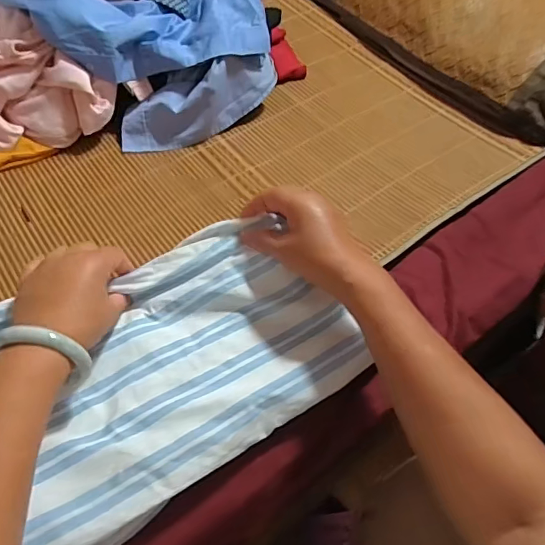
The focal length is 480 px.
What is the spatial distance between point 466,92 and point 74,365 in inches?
25.26

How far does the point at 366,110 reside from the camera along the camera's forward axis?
2.348ft

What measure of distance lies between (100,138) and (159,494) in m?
0.472

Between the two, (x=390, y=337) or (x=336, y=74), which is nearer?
(x=390, y=337)

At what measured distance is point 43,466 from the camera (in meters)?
0.371

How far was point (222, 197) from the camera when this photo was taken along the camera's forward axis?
1.998 feet

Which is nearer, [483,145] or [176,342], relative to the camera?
[176,342]

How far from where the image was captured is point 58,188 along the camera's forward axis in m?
0.595

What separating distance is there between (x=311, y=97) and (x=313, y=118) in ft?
0.161

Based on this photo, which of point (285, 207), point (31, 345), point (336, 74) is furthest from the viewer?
point (336, 74)

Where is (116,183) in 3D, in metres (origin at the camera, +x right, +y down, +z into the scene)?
(-0.197, -0.114, 0.609)

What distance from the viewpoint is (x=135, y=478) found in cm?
38.2

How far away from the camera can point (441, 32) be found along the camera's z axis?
73.6 cm

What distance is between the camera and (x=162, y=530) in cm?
41.9

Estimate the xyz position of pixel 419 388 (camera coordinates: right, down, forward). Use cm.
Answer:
(11.4, 8.9, 37.9)

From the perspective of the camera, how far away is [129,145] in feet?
2.129

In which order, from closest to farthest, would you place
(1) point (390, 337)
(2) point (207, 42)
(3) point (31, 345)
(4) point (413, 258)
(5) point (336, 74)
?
(3) point (31, 345)
(1) point (390, 337)
(4) point (413, 258)
(2) point (207, 42)
(5) point (336, 74)

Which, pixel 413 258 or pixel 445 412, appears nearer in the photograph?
pixel 445 412

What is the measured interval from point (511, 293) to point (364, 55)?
0.474m

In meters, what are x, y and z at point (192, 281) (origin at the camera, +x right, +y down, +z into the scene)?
(-0.080, 0.008, 0.485)

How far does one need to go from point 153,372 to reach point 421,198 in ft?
1.248

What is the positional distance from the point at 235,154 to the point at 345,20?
391 mm

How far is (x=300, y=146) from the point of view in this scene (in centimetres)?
67.2
